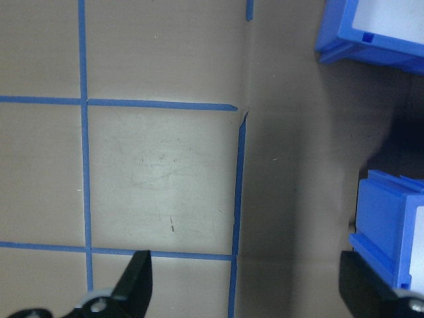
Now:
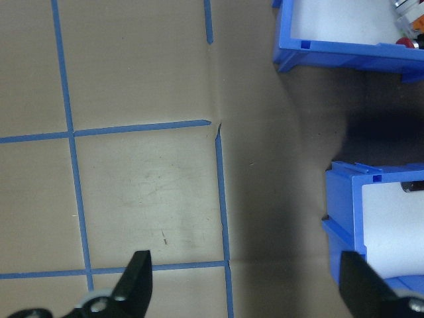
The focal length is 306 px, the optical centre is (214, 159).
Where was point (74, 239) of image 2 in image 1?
[76, 214]
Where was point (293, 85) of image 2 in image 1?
[333, 80]
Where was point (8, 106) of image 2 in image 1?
[18, 63]
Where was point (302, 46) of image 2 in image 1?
[363, 39]
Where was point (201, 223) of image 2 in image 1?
[213, 214]
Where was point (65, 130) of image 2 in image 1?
[78, 96]
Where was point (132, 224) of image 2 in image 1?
[140, 206]
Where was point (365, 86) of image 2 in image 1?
[409, 90]
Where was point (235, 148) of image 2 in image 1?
[260, 139]
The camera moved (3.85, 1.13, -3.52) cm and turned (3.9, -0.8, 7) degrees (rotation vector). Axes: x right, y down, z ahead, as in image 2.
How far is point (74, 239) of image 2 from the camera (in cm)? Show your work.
In image 1: (76, 214)
Lens distortion: small
Without the rotation = (76, 214) rotated by (-3.9, 0.8, -7) degrees = (88, 252)
Disparity in x = 88 - 74 = 14 px
Pixels from centre = 88 - 214 = -126 px
Depth = (focal length * move right - pixels from centre * move ahead) / disparity = (306 * 3.85 - (-126) * (-3.52)) / 14 = (1178.1 - 443.52) / 14 = 734.58 / 14 = 52.5 cm
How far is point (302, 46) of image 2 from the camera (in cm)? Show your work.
In image 1: (363, 39)
Lens distortion: small
Without the rotation = (363, 39) rotated by (-3.9, 0.8, -7) degrees = (350, 45)
Disparity in x = 350 - 302 = 48 px
Pixels from centre = 350 - 214 = 136 px
Depth = (focal length * move right - pixels from centre * move ahead) / disparity = (306 * 3.85 - 136 * (-3.52)) / 48 = (1178.1 - (-478.72)) / 48 = 1656.82 / 48 = 34.5 cm
